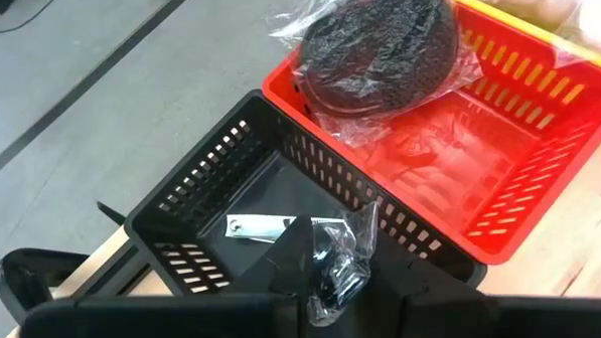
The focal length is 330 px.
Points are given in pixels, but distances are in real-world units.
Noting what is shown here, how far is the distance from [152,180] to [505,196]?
4.303 ft

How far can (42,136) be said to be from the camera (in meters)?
1.50

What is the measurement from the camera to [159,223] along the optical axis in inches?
7.68

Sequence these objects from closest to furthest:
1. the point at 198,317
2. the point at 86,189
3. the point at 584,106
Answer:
1. the point at 198,317
2. the point at 584,106
3. the point at 86,189

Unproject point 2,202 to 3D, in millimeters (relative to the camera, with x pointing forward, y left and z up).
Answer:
(1420, 1309, -148)

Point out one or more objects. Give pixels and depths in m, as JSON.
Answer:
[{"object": "black tray", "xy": [193, 205], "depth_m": 0.209}]

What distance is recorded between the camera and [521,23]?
0.551 ft

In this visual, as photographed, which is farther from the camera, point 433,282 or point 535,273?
point 535,273

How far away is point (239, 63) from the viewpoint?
4.571 ft

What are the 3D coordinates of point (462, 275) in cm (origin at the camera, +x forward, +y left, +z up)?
(14.3, -7.2, -4.7)

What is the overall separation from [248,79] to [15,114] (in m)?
1.21

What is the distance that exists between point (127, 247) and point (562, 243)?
0.27m

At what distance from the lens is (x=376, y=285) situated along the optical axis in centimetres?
7.3

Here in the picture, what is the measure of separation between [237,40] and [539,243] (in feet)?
4.78

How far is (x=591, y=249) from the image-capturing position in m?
0.18

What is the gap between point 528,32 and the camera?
0.17m

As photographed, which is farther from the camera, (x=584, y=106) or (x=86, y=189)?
(x=86, y=189)

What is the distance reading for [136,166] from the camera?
1.33 m
